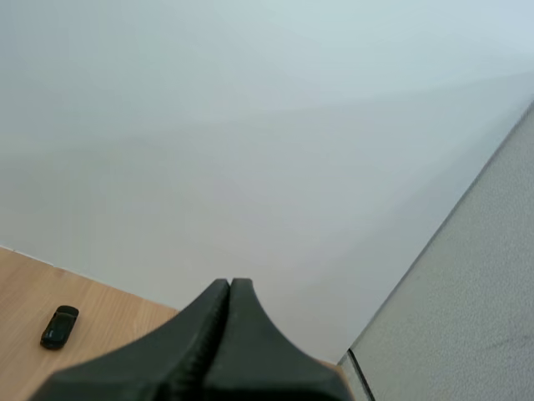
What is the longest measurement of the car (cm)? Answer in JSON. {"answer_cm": 6}
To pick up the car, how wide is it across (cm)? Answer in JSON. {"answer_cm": 3}
